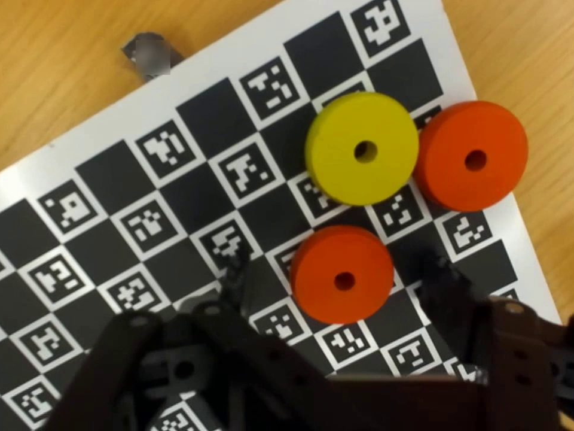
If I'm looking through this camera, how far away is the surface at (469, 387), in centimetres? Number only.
9.7

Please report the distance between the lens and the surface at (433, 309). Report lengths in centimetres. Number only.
16.2

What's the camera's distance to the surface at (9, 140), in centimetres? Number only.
15.8

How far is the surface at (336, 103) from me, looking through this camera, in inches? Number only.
5.6

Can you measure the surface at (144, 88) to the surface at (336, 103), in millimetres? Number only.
62

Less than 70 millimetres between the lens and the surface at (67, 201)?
no

